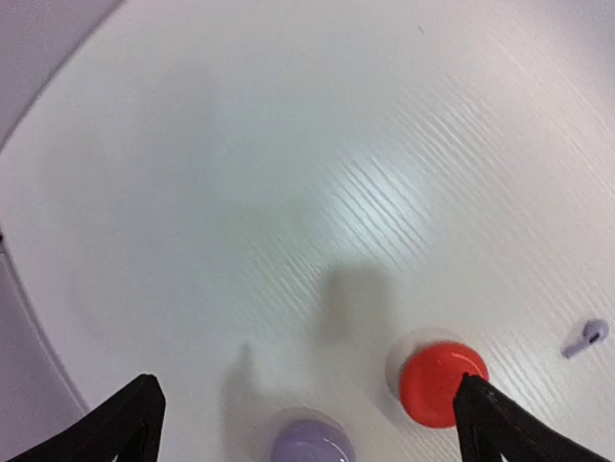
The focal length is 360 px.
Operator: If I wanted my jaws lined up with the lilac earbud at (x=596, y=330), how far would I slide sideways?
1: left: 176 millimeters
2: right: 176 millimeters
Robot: 2
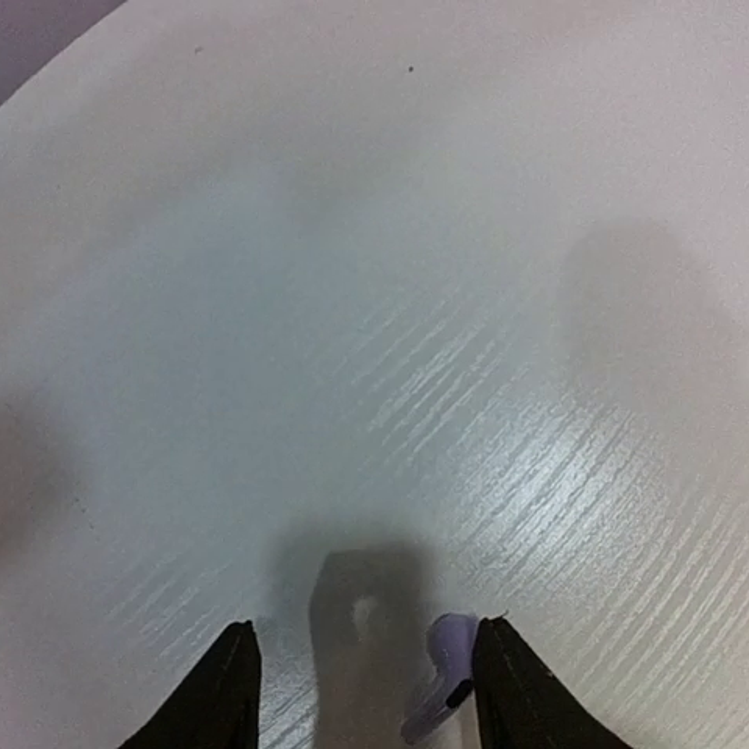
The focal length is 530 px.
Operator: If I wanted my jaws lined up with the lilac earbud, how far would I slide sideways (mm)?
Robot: right: 20 millimeters
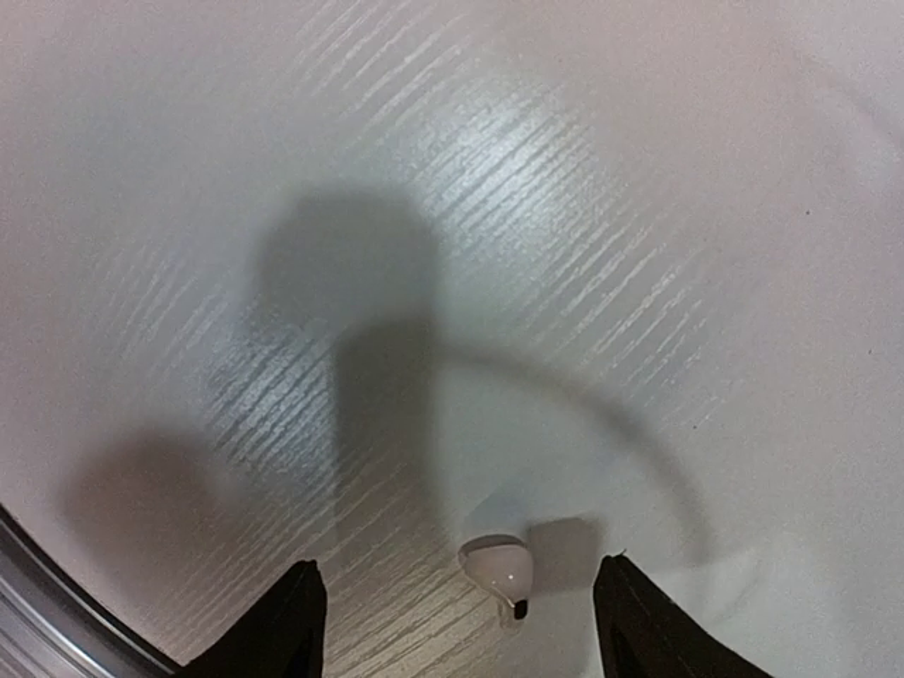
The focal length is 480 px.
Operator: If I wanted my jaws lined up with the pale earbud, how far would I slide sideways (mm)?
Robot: right: 9 millimeters
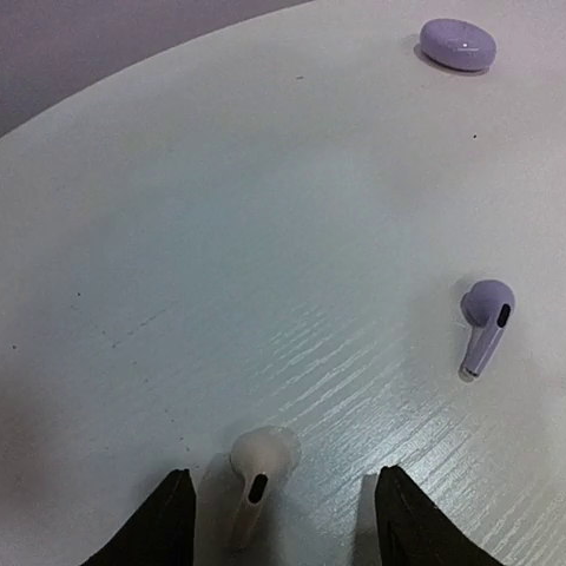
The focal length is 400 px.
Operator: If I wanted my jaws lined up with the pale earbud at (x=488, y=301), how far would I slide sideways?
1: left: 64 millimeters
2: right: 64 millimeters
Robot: 2
